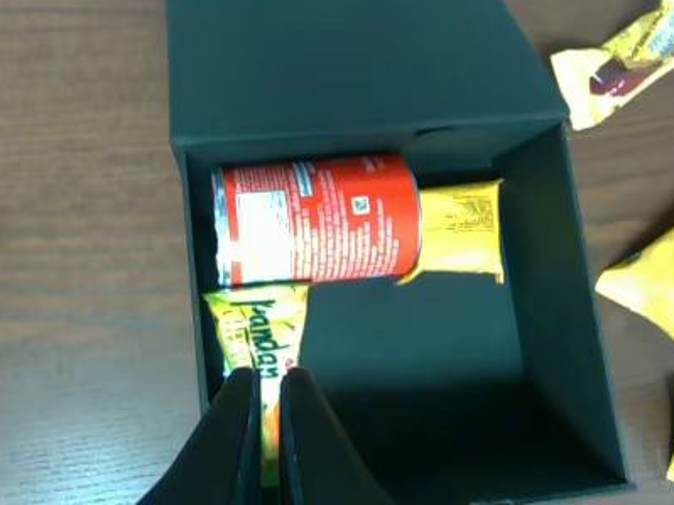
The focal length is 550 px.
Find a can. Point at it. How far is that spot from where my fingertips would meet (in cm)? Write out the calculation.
Where the fingertips would meet: at (261, 396), depth ≈ 9.5 cm
Can: at (318, 218), depth ≈ 26.6 cm
Ahead = object depth - fingertip depth = 26.6 - 9.5 = 17.1 cm
Right of the fingertips ≈ 2.6 cm
Down from the fingertips ≈ -2.6 cm
Total distance = √(ahead² + right² + down²) = √(17.1² + 2.6² + (-2.6)²) = 17.5 cm
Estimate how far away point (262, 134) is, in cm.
26.1
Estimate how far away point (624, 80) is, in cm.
33.9
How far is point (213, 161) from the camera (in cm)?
28.1
